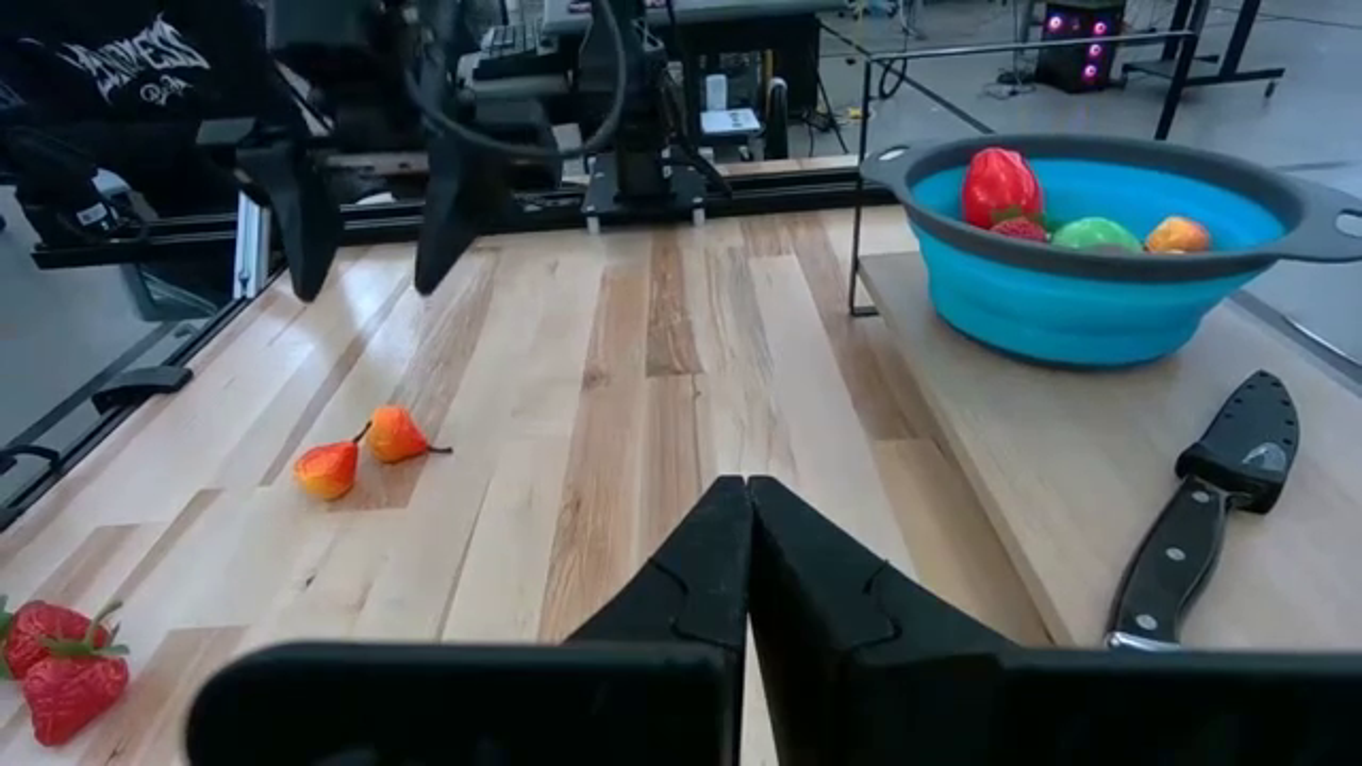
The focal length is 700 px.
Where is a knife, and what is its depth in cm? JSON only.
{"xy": [1231, 467], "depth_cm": 27.9}
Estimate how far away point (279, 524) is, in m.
0.379
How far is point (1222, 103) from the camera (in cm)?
358.9
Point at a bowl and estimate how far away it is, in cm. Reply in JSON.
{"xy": [1056, 305], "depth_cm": 32.8}
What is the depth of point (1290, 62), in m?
4.068
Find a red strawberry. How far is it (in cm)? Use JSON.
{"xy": [73, 684], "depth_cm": 27.9}
